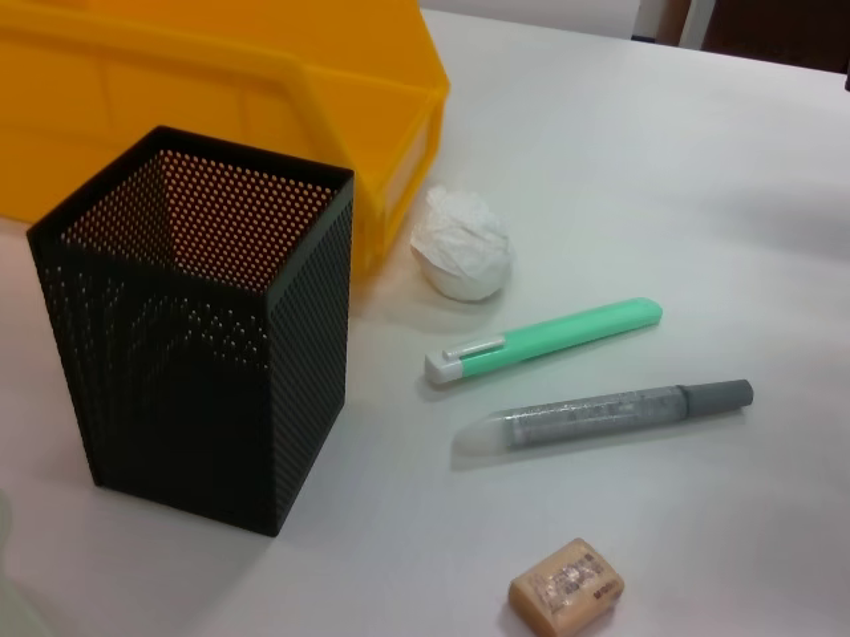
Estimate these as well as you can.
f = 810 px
Width-wise, the paper ball comes in at 4.9 cm.
The eraser has a depth from the camera of 26.3 cm.
Of the paper ball and the pen holder, the one sitting further away is the paper ball.
